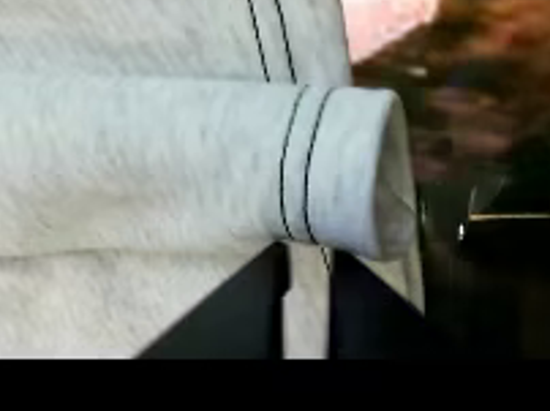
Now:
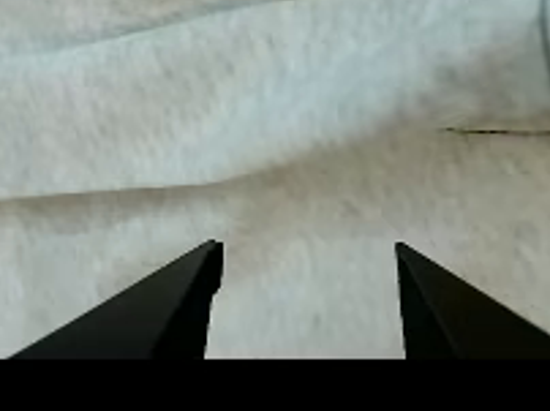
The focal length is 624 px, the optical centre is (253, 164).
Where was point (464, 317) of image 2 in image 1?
on the gripper
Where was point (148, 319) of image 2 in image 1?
on the gripper
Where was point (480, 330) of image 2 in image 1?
on the gripper
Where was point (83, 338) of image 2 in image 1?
on the gripper
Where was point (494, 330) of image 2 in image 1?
on the gripper
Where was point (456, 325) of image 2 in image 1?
on the gripper
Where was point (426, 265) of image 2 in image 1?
on the gripper
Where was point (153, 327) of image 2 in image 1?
on the gripper
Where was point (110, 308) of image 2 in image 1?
on the gripper
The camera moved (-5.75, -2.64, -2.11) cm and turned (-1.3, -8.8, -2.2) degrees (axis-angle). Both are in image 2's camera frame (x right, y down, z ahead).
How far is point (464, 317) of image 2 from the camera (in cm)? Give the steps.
Match in image 1: it moves with the camera, so can't triangulate
Depth by eye ≈ 12.0 cm
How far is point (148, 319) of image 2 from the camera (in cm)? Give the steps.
Match in image 1: it moves with the camera, so can't triangulate
Depth by eye ≈ 11.7 cm
